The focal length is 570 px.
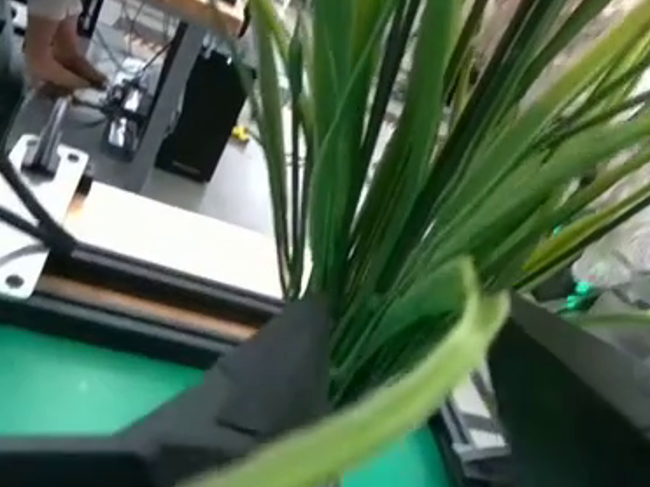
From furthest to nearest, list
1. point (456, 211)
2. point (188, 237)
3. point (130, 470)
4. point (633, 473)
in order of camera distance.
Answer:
point (188, 237)
point (456, 211)
point (633, 473)
point (130, 470)

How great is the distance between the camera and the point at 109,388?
315 millimetres

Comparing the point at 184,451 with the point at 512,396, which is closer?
the point at 184,451

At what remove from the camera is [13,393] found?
0.937ft

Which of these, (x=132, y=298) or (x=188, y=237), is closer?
(x=132, y=298)

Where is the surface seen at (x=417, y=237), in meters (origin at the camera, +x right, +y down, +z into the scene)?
(0.019, -0.001, 0.115)

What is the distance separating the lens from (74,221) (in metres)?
0.386

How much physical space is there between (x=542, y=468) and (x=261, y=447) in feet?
0.145

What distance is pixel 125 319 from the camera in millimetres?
339

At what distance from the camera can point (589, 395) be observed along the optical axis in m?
0.066

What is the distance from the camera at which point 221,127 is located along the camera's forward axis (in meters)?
1.943

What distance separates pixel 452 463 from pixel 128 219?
28.6 cm

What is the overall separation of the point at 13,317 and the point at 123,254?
0.247 feet

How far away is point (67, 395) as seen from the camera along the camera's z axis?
29.9cm

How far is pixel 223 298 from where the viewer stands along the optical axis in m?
0.376

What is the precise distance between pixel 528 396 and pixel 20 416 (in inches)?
10.52

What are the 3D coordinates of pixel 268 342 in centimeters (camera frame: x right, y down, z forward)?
(-0.8, 1.4, 8.2)
